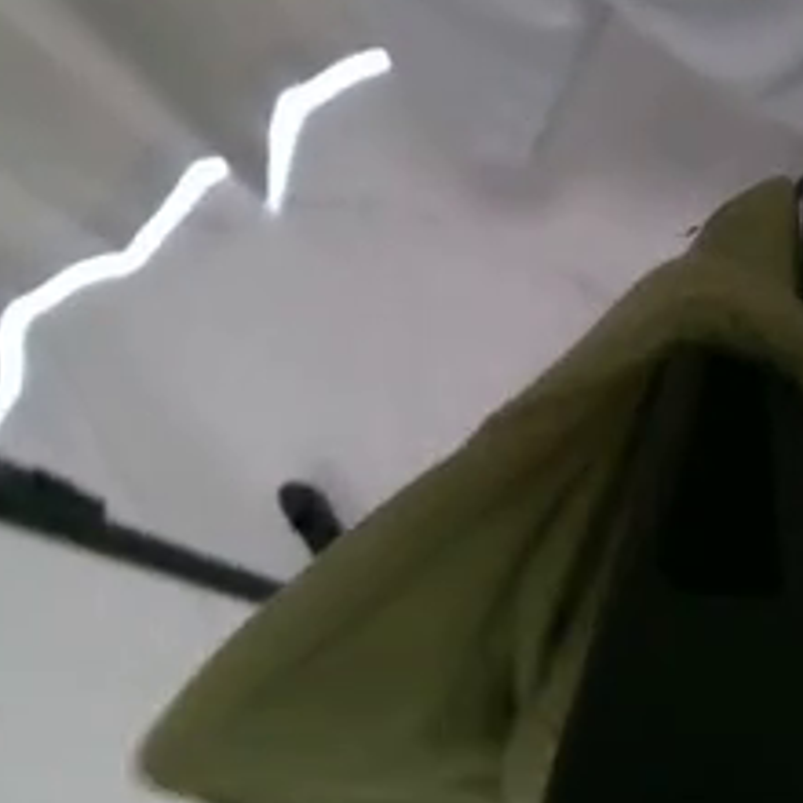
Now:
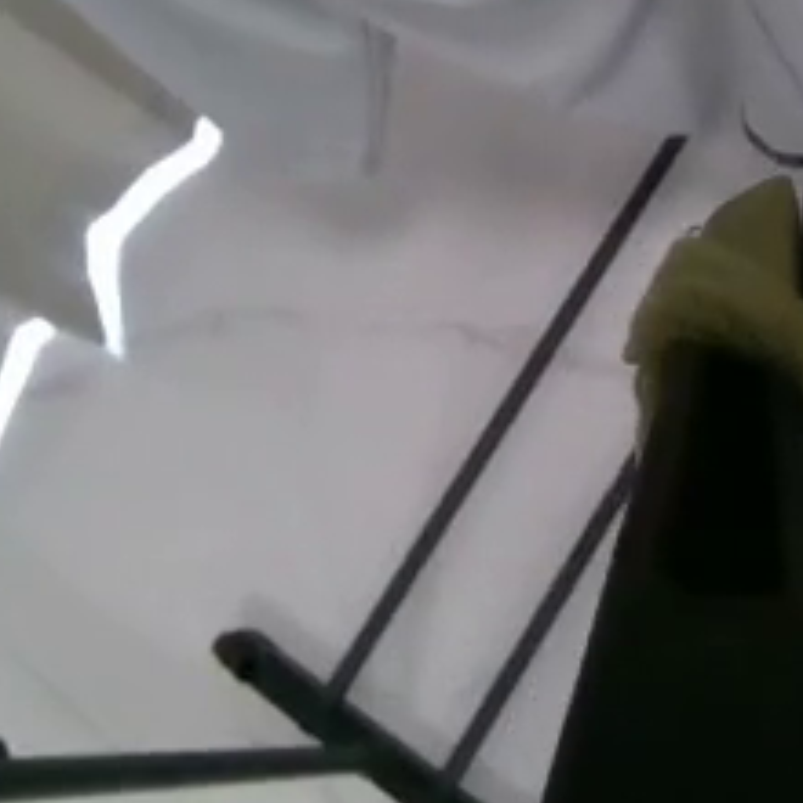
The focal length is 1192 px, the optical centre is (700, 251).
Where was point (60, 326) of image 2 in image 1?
[233, 171]
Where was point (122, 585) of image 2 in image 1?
[216, 414]
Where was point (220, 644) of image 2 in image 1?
[285, 491]
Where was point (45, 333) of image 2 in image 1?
[218, 174]
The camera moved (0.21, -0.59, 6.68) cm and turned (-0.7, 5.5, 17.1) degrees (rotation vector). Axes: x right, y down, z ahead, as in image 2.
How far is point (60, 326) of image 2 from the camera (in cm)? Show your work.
Match in image 1: (233, 171)
Lens distortion: too large to triangulate
Depth by eye ≈ 126.5 cm
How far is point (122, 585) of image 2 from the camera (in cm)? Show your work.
Match in image 1: (216, 414)
Lens distortion: too large to triangulate
Depth by eye ≈ 118.8 cm
